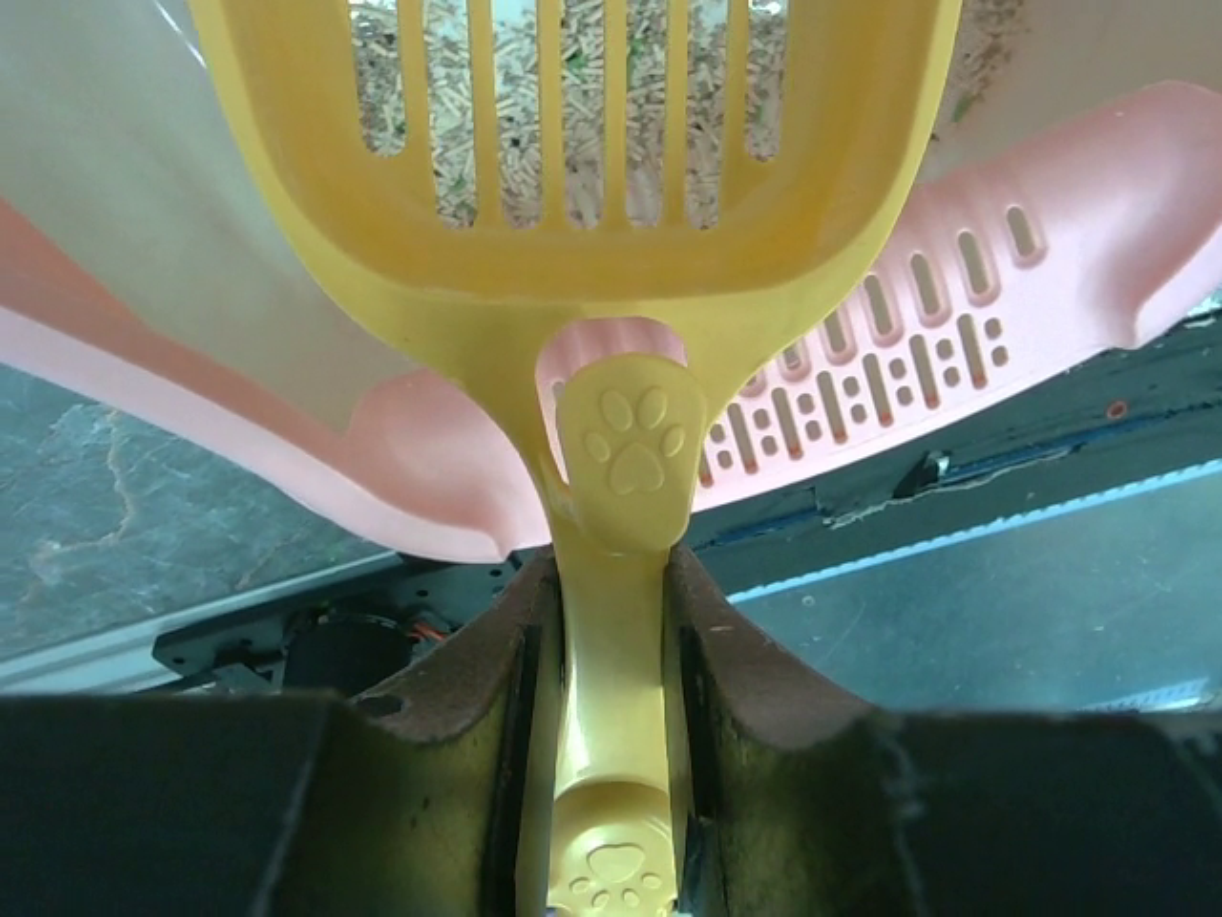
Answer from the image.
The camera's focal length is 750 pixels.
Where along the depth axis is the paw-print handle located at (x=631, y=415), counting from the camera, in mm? 111
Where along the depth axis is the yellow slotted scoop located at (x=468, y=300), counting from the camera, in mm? 105
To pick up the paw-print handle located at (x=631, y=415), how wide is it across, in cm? 2.1
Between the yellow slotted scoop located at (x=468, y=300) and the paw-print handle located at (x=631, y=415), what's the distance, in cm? 2.8
